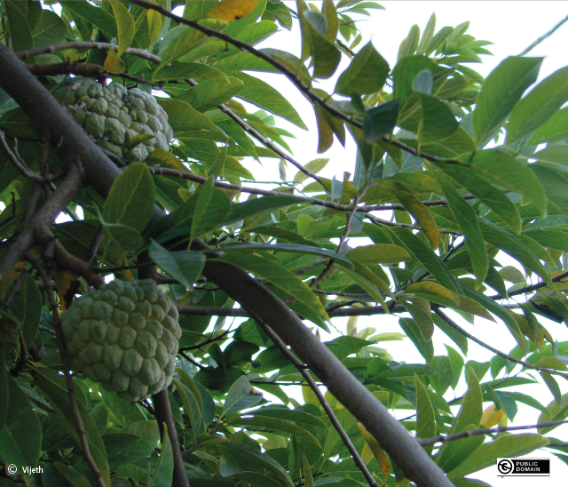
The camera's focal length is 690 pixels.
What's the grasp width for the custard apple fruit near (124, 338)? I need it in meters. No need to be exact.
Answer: 0.09 m.
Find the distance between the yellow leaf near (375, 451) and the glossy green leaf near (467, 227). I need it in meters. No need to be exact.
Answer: 0.24 m.
